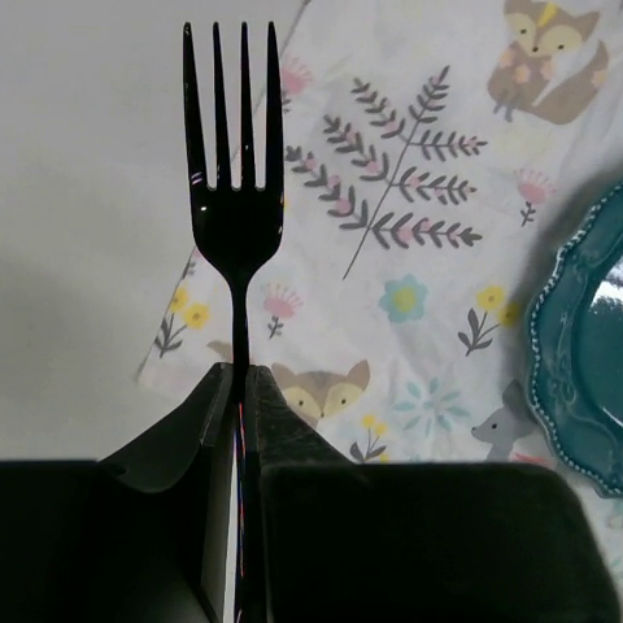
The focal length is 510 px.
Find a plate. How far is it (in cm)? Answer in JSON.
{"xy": [600, 314], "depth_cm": 27.8}
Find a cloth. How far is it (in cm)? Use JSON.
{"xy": [458, 130], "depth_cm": 26.2}
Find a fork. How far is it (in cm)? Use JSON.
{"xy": [236, 221], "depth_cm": 13.2}
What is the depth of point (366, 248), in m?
0.271
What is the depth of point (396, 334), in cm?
28.2
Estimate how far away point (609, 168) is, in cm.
26.6
